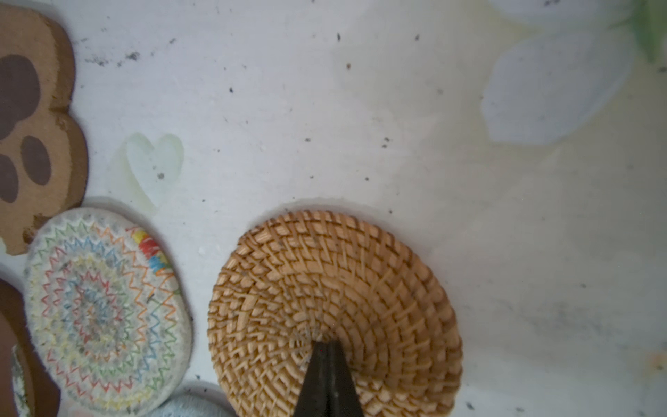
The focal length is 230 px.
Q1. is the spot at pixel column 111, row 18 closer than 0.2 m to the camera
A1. Yes

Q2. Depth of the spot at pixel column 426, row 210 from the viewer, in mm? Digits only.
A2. 88

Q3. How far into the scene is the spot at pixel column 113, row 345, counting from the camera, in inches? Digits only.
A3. 4.8

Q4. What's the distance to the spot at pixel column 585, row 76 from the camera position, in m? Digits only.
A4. 0.074

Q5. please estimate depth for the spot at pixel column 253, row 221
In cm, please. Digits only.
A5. 10.4

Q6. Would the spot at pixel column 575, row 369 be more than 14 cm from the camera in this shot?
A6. No

